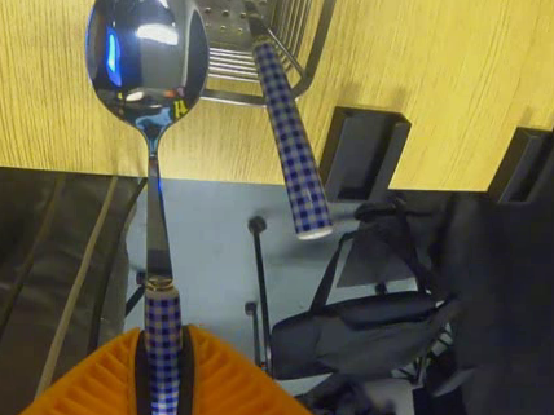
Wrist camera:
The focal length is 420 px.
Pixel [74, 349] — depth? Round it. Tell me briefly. 35 centimeters, roughly.
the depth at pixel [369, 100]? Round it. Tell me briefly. Maybe 29 centimeters.
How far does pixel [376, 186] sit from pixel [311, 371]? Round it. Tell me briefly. 92 centimeters
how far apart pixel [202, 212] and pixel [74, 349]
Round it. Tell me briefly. ~85 centimeters
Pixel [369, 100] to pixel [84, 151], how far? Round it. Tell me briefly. Around 21 centimeters, point to point.
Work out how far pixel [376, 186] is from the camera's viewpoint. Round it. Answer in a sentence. The camera is 32 centimeters from pixel [376, 186].
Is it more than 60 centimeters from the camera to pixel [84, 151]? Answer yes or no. no
